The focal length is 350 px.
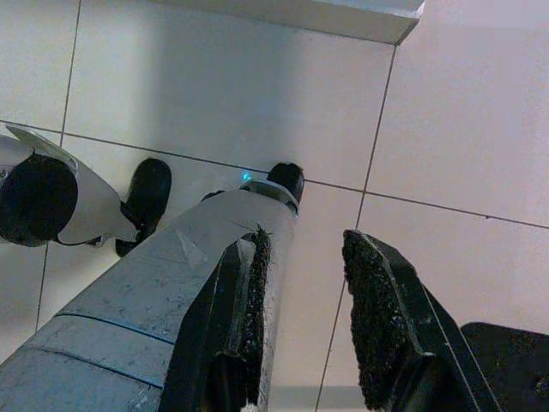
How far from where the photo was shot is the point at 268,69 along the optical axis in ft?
2.01

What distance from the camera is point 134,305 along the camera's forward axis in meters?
0.11

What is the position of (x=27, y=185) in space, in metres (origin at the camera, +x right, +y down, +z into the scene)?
(-0.220, -0.014, 0.309)

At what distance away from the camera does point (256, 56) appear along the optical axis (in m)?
0.61

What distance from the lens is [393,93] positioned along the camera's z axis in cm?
60.6

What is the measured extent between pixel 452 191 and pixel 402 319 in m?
0.62

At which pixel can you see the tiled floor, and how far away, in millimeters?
(428, 129), 609 millimeters

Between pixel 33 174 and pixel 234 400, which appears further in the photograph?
pixel 33 174

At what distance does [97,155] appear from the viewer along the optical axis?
2.067ft

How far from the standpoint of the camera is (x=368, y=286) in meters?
0.09

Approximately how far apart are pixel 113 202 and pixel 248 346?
0.48 m

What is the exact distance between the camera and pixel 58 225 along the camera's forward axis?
346 mm

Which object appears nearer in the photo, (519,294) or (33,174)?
(33,174)

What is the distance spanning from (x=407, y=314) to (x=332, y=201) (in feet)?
1.83

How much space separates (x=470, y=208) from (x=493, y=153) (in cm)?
10.5

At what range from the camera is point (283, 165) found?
597 mm

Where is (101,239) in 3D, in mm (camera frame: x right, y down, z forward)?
(-257, 57, 515)

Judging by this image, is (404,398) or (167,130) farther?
(167,130)
